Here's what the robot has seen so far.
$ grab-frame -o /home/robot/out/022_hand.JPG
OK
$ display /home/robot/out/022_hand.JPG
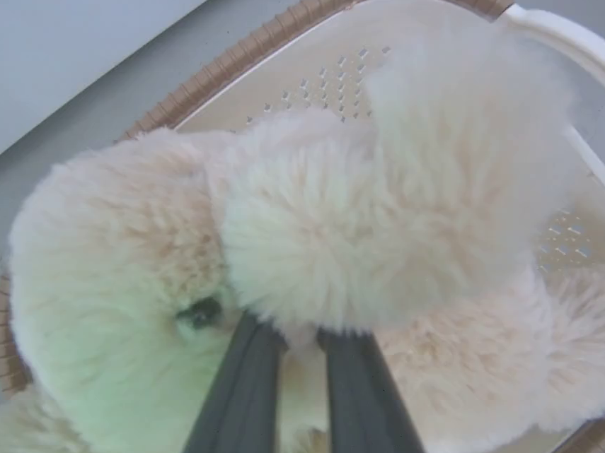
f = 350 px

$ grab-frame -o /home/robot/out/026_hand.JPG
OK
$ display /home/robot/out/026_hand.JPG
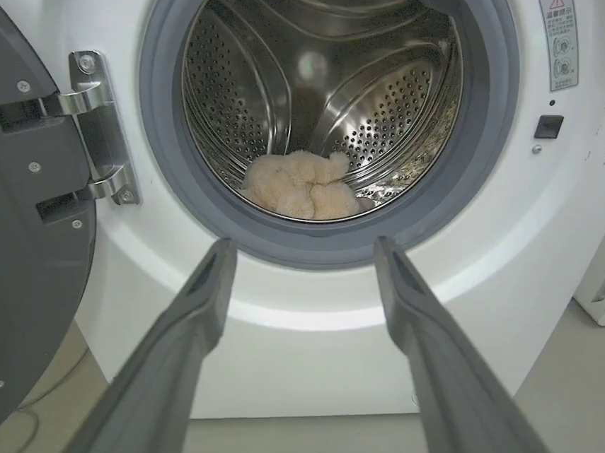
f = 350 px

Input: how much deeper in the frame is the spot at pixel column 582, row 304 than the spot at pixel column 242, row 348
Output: 301 millimeters
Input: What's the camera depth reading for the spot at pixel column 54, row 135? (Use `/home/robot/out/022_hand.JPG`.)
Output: 335 millimeters
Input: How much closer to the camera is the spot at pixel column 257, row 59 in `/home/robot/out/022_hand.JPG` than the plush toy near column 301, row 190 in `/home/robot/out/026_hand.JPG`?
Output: 337 millimeters
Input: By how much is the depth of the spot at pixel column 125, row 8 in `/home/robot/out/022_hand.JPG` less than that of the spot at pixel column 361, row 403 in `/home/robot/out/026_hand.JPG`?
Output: 284 millimeters
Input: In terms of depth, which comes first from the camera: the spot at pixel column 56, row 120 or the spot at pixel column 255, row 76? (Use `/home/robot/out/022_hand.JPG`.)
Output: the spot at pixel column 255, row 76
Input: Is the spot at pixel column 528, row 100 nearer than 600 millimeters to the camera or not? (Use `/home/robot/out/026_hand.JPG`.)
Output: yes
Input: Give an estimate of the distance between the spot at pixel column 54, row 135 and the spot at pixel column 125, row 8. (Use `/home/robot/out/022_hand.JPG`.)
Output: 159 millimeters
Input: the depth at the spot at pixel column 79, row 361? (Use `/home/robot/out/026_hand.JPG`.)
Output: 676 millimeters
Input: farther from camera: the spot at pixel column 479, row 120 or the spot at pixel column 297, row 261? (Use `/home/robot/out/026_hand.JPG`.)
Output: the spot at pixel column 297, row 261
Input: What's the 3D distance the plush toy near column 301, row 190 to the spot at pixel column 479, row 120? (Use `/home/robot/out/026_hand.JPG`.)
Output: 251 millimeters
